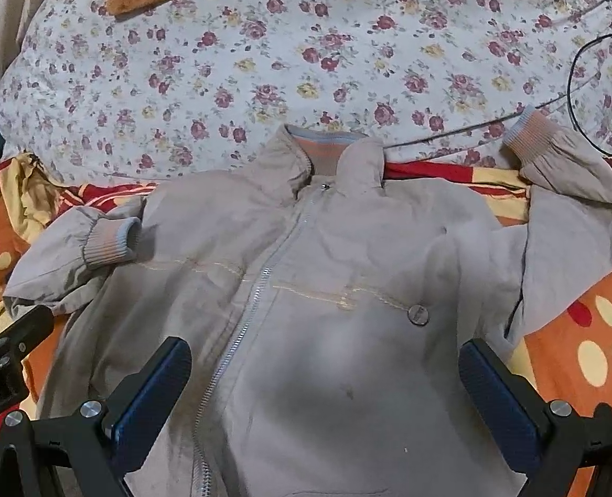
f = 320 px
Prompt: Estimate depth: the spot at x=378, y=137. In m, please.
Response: 0.389 metres

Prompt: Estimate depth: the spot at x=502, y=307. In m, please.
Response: 0.187 metres

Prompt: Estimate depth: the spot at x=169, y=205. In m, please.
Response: 0.378 metres

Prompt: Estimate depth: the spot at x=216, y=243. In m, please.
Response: 0.314 metres

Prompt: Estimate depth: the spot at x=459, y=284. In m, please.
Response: 0.200 metres

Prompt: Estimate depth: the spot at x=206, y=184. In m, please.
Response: 0.399 metres

